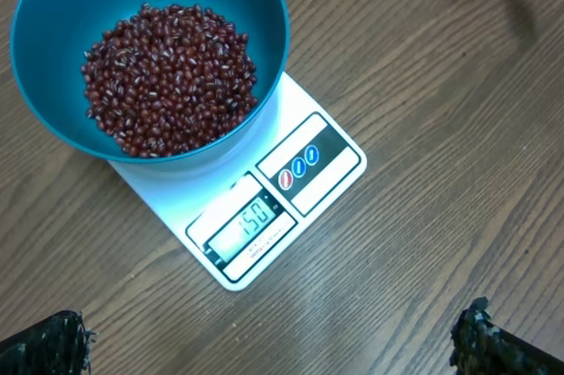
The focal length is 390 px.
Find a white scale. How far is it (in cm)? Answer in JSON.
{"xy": [238, 203], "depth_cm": 29.7}
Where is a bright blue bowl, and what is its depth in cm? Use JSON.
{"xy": [67, 10], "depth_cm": 26.3}
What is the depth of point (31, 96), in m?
0.22
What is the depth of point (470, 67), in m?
0.35
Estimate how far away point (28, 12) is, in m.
0.24
